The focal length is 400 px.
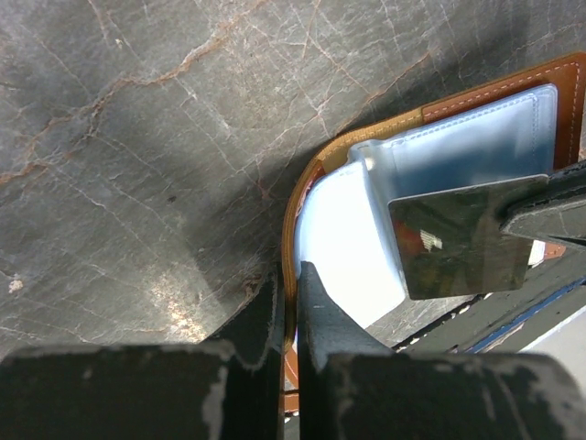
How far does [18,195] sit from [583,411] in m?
0.128

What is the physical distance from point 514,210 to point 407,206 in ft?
0.123

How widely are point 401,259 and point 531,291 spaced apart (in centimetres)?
19.2

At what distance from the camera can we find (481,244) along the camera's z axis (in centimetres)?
15.8

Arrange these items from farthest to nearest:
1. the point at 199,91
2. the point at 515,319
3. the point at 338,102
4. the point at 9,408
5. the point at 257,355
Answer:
the point at 515,319 → the point at 338,102 → the point at 199,91 → the point at 257,355 → the point at 9,408

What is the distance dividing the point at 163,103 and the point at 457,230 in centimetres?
11.6

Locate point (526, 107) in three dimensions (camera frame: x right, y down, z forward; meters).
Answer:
(0.082, -0.039, 0.137)

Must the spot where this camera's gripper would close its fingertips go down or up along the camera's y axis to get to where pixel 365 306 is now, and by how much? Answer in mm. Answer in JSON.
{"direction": "down", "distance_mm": 22}

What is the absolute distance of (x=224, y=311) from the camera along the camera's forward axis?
6.60 inches

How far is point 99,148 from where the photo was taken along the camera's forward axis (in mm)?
112

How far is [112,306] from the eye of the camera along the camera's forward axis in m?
0.142

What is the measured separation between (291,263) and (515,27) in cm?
12.9

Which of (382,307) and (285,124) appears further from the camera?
(382,307)

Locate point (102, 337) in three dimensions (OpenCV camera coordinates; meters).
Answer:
(-0.071, 0.044, 0.147)

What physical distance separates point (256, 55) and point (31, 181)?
73 mm

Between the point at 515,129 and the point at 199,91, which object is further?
the point at 515,129

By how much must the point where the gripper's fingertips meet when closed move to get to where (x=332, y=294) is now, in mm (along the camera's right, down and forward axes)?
(17, 13, 21)

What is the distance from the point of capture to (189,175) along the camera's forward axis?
128mm

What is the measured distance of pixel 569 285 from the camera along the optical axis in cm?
32.2

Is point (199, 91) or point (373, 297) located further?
point (373, 297)

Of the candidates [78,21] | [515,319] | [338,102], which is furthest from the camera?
[515,319]

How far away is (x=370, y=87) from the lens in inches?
5.53

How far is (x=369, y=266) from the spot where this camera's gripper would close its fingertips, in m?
0.040

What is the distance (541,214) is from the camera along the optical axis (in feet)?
0.444

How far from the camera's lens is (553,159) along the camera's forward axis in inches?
5.93

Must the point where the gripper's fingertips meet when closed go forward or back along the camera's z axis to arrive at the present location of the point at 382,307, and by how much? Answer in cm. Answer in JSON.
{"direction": "forward", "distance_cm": 4.2}

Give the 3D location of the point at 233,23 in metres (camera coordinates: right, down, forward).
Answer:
(-0.017, -0.055, 0.110)
